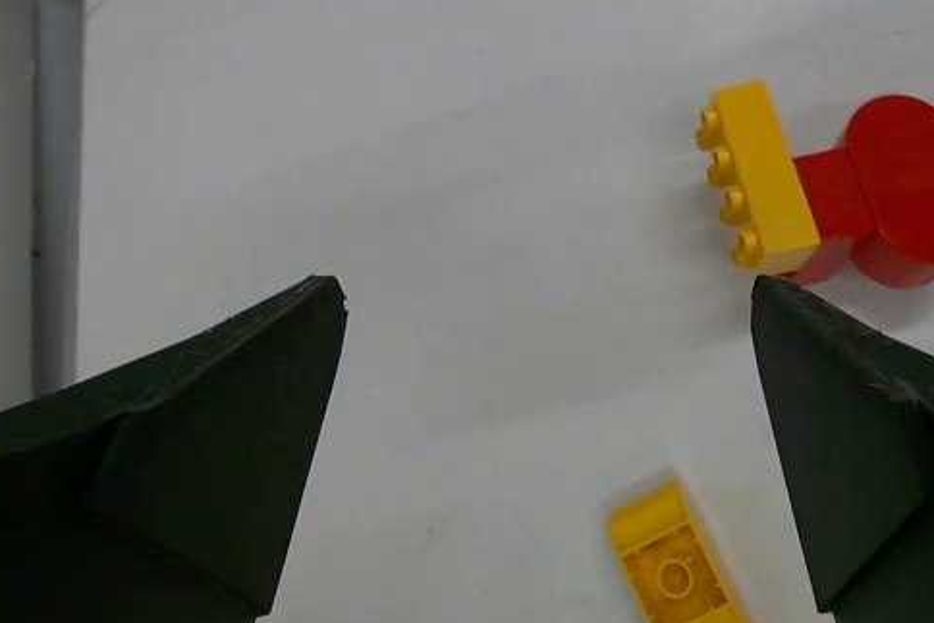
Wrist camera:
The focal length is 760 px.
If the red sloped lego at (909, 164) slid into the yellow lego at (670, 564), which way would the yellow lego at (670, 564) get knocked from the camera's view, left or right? left
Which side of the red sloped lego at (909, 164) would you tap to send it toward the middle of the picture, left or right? right
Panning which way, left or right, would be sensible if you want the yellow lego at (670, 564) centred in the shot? right
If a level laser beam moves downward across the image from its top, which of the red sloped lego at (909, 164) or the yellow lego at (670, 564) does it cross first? the red sloped lego
